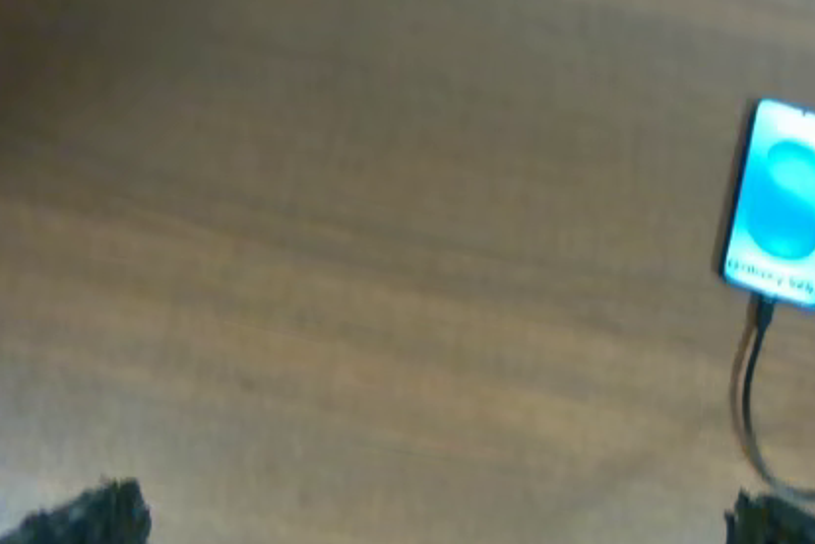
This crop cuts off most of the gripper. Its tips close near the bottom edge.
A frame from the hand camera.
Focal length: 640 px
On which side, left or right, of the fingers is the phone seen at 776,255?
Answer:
Easy: right.
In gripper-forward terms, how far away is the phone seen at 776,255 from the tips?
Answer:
About 36.1 centimeters, forward only.
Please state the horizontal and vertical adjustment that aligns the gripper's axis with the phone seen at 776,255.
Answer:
It's 24.0 centimeters right and 10.5 centimeters down in the gripper's frame.
